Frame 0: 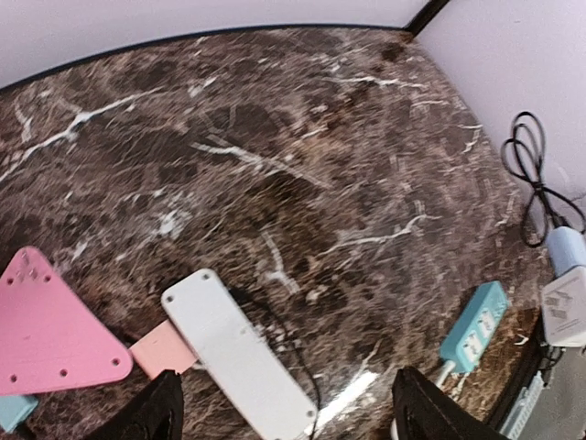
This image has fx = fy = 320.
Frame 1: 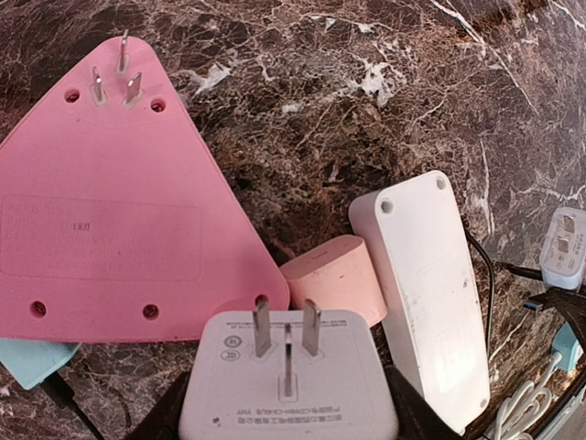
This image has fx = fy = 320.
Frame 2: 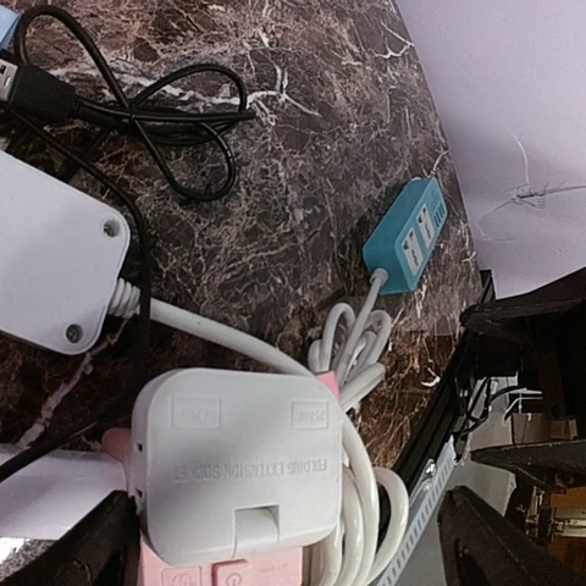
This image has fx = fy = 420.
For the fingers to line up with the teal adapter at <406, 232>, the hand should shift 3.9 inches to the right.
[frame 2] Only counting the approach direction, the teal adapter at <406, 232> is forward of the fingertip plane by 10.8 inches.
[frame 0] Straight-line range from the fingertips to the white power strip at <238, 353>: 6.0 inches.
